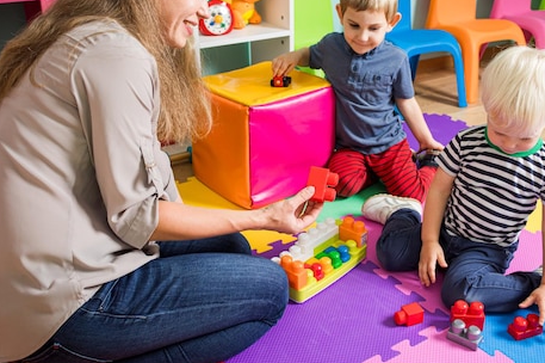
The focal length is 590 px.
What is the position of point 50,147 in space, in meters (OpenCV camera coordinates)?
(-0.37, -0.06, 0.99)

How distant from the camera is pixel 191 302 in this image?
1.15m

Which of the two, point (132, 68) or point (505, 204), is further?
point (505, 204)

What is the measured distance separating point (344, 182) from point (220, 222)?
838mm

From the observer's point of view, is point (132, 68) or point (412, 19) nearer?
point (132, 68)

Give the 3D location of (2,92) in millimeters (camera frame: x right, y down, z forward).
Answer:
(-463, -154, 1036)

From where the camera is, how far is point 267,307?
125 cm

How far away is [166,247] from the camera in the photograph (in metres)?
1.37

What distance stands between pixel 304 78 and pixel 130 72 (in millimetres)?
1107

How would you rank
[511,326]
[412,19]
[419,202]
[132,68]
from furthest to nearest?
[412,19] > [419,202] > [511,326] > [132,68]

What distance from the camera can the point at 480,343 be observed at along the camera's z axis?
1275mm

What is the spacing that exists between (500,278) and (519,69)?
49 cm

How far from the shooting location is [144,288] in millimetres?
1138

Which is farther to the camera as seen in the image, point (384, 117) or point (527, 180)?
point (384, 117)

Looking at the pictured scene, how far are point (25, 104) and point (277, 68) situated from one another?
1068 mm

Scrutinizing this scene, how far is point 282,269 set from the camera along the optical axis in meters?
1.32

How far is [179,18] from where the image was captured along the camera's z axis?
1092mm

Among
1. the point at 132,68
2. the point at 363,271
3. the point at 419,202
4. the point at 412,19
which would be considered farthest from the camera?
the point at 412,19

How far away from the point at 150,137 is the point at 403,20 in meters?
2.14

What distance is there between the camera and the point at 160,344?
45.1 inches

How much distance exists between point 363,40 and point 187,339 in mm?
1075

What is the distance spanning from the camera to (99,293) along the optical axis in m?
1.10

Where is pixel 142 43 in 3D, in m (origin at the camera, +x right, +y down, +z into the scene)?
(-0.23, -0.24, 1.04)
